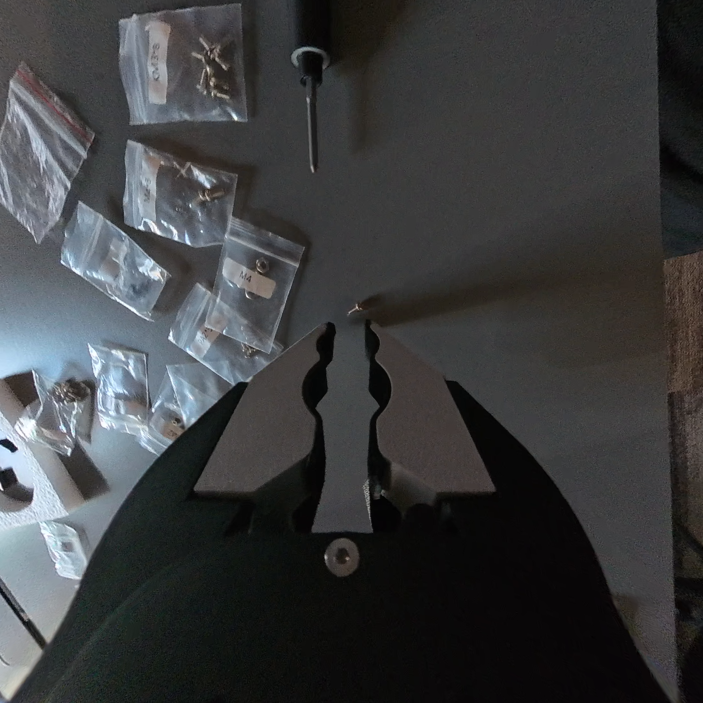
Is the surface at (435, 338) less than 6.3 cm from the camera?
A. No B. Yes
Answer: A
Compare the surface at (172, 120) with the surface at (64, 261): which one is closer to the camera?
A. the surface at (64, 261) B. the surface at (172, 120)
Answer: B
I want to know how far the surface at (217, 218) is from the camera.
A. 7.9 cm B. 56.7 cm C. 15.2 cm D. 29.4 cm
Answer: C
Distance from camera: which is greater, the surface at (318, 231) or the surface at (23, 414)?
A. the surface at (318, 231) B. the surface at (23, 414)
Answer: B
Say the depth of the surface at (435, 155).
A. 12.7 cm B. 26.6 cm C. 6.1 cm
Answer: A
